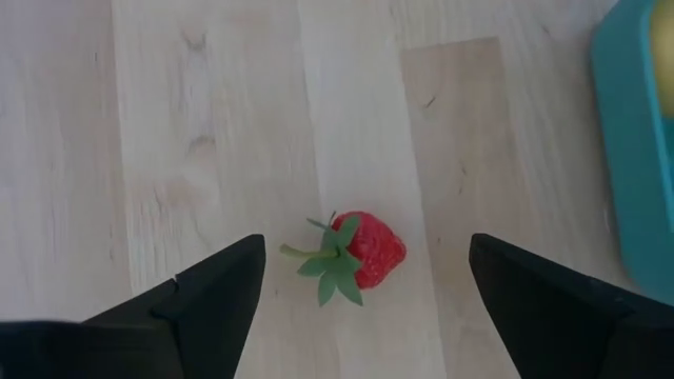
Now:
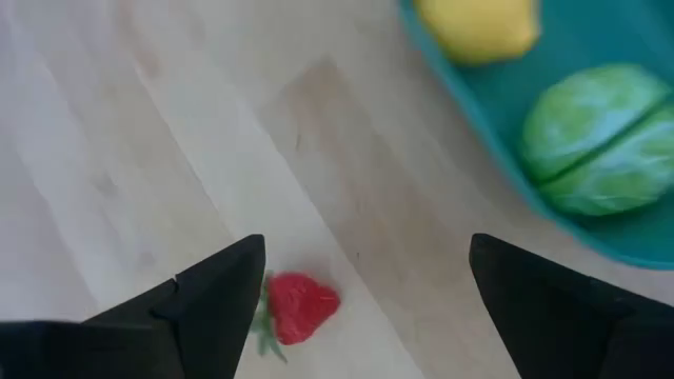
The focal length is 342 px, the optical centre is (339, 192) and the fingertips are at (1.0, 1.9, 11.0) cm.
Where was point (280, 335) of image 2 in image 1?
[357, 275]
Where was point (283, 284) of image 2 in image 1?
[369, 225]
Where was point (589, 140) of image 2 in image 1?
out of view
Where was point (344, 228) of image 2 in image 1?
[436, 208]
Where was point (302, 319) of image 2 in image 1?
[377, 265]
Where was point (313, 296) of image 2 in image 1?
[391, 249]
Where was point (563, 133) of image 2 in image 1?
out of view
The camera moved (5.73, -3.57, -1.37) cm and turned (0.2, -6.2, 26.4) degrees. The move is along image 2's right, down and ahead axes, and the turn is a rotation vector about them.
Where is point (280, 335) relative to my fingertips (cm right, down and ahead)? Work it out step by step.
In image 1: (357, 275)
Lens distortion: small
Without the rotation = (357, 275) rotated by (-0.2, 6.2, -26.4) degrees = (429, 252)
Shift in x = 429 − 280 = 149 px
Pixels from centre = 429 − 339 = 90 px
Depth = (focal length × move right − pixels from centre × move ahead) / shift = (342 × 5.73 − 90 × (-1.37)) / 149 = (1959.66 − (-123.3)) / 149 = 2082.96 / 149 = 14.0 cm
Right of the camera = (x − centre x) × depth / focal length = (280 − 339) × 14.0 / 342 = -2.4 cm
Down from the camera = (y − centre y) × depth / focal length = (335 − 192) × 14.0 / 342 = 5.9 cm
From the fingertips = (right, down, depth) − fingertips = (-2.4, 5.9, 14.0) − (1.0, 1.9, 11.0) = (-3.4, 4.0, 3.0) cm
Would closing now pinch that exact spot? no
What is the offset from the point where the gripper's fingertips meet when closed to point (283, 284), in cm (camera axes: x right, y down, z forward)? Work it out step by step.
In image 1: (369, 225)
Lens distortion: small
Without the rotation = (369, 225) rotated by (-0.2, 6.2, -26.4) degrees = (418, 201)
Shift in x = 418 − 283 = 135 px
Pixels from centre = 418 − 339 = 79 px
Depth = (focal length × move right − pixels from centre × move ahead) / shift = (342 × 5.73 − 79 × (-1.37)) / 135 = (1959.66 − (-108.23)) / 135 = 2067.89 / 135 = 15.3 cm
Right of the camera = (x − centre x) × depth / focal length = (283 − 339) × 15.3 / 342 = -2.5 cm
Down from the camera = (y − centre y) × depth / focal length = (284 − 192) × 15.3 / 342 = 4.1 cm
From the fingertips = (right, down, depth) − fingertips = (-2.5, 4.1, 15.3) − (1.0, 1.9, 11.0) = (-3.5, 2.2, 4.3) cm
Would closing now pinch that exact spot? no
